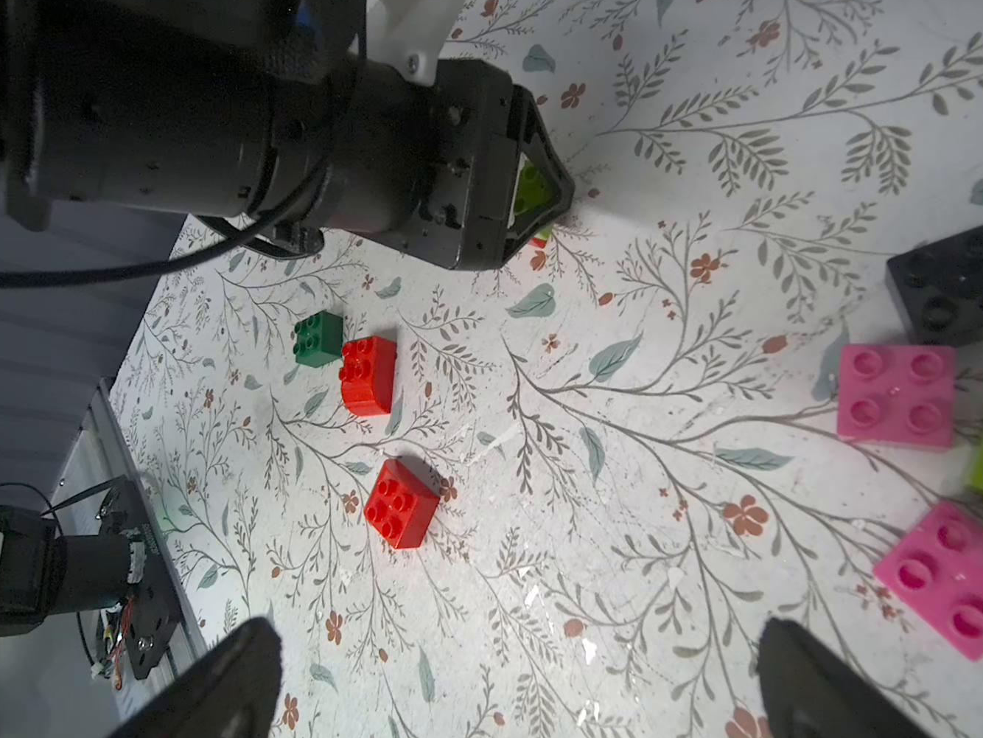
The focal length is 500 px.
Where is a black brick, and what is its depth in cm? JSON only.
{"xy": [961, 283], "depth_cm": 16.6}
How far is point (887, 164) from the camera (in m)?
0.20
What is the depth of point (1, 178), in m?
0.12
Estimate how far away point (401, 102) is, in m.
0.17
